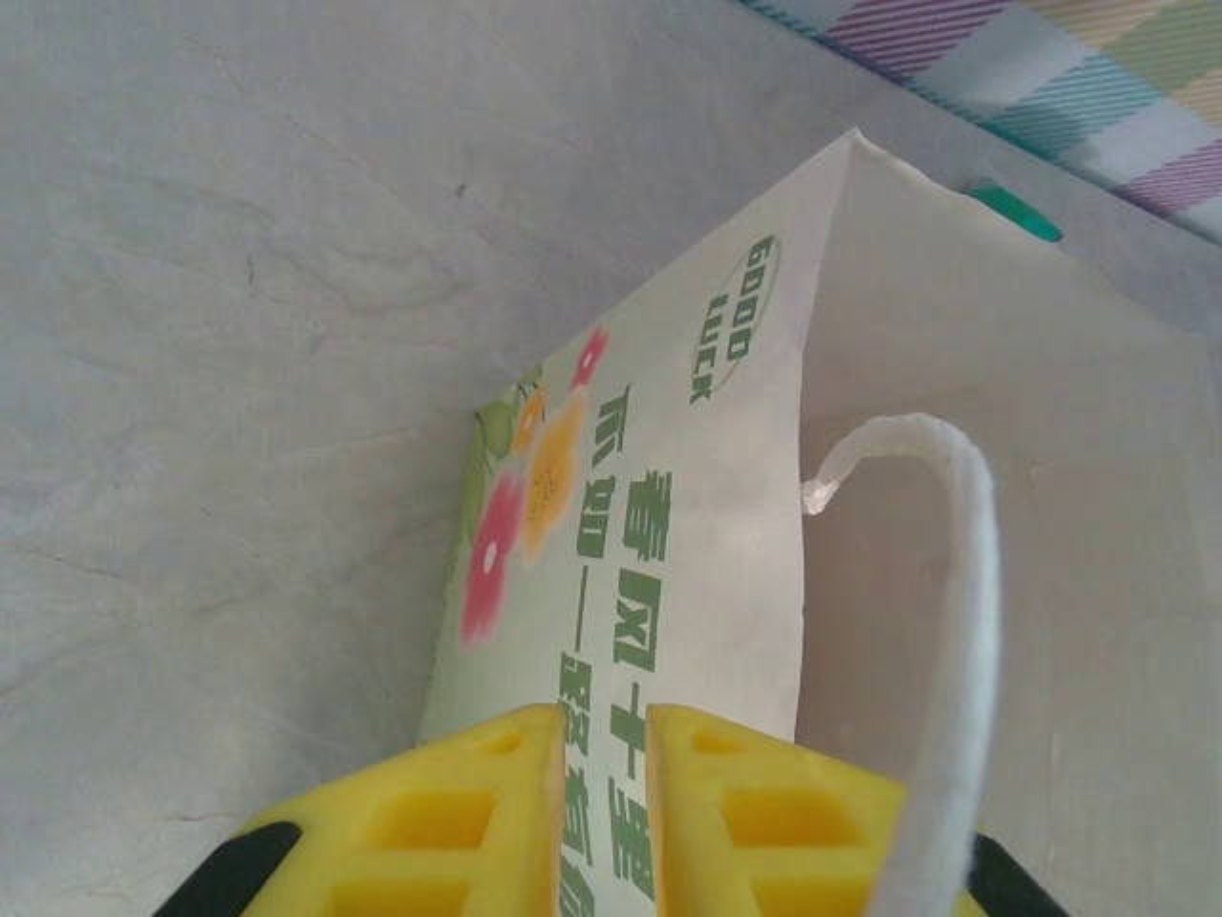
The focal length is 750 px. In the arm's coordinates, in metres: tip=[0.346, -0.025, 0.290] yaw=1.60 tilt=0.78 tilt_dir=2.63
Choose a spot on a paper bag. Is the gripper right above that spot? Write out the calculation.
Paper bag: pixel (642, 564)
Where the gripper would land: (323, 650)
Gap right in the image ~ 0.036 m
Gap up in the image ~ 0.026 m
Image right, in the arm's axes = (cos(yaw), sin(yaw)) = (cos(1.60), sin(1.60)) = (-0.029, 1.000)
Image up, in the arm's axes = (-sin(yaw), cos(yaw)) = (-1.000, -0.029)
Move = gap right * image right + gap up * image up = 0.036 * (-0.029, 1.000) + 0.026 * (-1.000, -0.029) = (-0.027, 0.035) m
Goal = tip + move = (0.346, -0.025) + (-0.027, 0.035) = (0.319, 0.010) m
Distance to move = sqrt((-0.027)**2 + 0.035**2) = 0.044 m
Lined up (within 0.02 m)? 0.044 >= 0.02, so no
